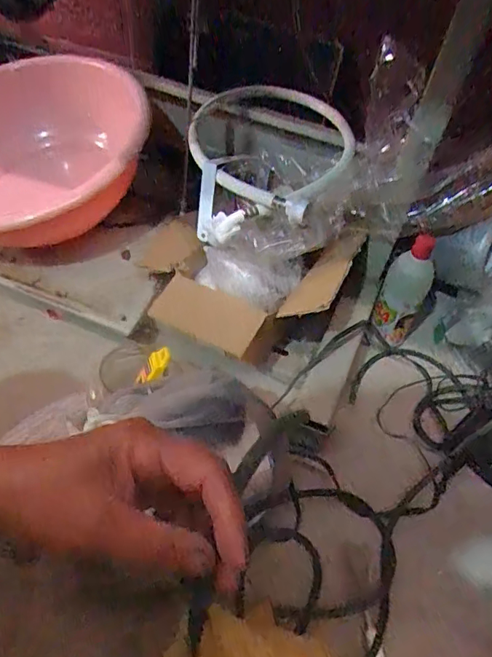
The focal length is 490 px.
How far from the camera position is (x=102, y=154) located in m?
0.88

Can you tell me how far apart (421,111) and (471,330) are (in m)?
0.33

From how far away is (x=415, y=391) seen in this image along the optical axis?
723 mm

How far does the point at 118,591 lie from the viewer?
9.41 inches

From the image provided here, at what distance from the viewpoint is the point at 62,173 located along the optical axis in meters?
0.86

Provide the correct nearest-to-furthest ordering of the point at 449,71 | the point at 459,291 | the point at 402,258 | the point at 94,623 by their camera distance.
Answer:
the point at 94,623 < the point at 449,71 < the point at 402,258 < the point at 459,291

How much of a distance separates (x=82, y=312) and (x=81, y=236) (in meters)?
0.13

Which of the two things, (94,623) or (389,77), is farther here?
(389,77)

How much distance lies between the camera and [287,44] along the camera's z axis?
73.7 cm

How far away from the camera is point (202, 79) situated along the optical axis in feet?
2.29

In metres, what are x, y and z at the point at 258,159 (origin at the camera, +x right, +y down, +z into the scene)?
(0.019, -0.247, 0.718)

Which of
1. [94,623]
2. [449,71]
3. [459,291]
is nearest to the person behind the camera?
[94,623]

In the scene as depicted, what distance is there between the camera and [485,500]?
2.070ft

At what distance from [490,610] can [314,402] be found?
304 millimetres

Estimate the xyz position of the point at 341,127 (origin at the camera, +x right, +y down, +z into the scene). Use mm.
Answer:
(133, -280, 682)

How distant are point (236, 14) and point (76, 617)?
62.6 cm

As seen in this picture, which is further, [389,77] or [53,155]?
[53,155]

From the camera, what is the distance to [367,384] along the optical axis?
2.365ft

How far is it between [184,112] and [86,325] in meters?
0.38

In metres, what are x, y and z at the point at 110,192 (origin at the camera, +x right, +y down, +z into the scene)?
(-0.186, -0.187, 0.676)

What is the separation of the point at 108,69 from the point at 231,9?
27.3 cm

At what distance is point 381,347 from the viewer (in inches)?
29.85

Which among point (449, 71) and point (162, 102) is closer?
point (449, 71)
